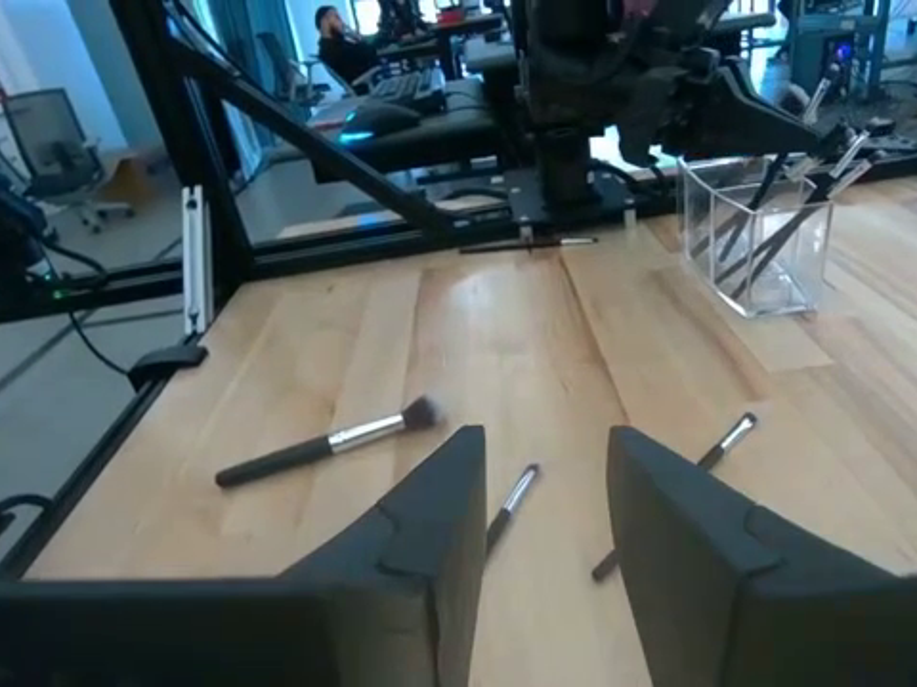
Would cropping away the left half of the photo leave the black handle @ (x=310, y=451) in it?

no

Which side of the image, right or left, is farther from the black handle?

right

